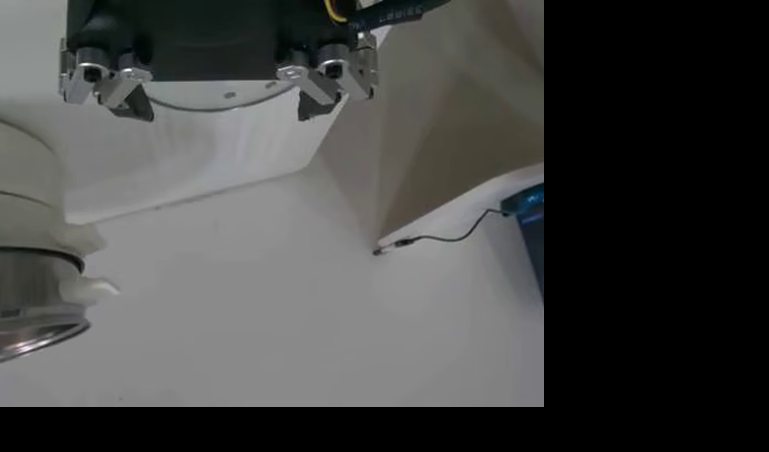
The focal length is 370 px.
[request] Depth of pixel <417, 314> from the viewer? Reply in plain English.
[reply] Roughly 756 millimetres from the viewpoint.
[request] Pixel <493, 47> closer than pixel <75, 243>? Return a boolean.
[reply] False
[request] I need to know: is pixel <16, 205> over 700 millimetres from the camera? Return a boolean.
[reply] False
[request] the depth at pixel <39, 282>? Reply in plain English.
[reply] About 318 millimetres from the camera.
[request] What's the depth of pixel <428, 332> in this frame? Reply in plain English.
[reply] 749 millimetres from the camera.
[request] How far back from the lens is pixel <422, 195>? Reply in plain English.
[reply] About 849 millimetres from the camera.
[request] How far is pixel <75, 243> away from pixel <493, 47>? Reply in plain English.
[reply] Looks like 1169 millimetres.
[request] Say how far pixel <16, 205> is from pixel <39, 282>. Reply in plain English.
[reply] Just about 78 millimetres.
